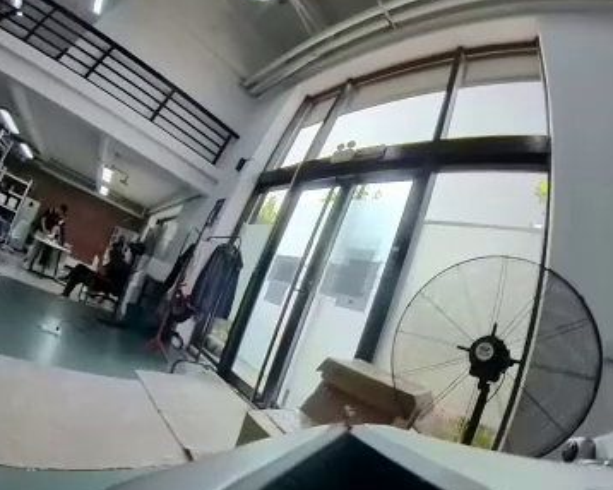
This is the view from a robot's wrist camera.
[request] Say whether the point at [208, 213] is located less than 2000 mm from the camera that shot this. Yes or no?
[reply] no
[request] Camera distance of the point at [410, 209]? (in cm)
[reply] approximately 197.6 cm
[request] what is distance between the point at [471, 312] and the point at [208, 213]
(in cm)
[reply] approximately 385.8 cm
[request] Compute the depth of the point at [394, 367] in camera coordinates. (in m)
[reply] approximately 0.963 m
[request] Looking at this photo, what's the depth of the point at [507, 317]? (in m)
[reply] approximately 0.758 m
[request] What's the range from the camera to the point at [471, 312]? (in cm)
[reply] approximately 85.5 cm
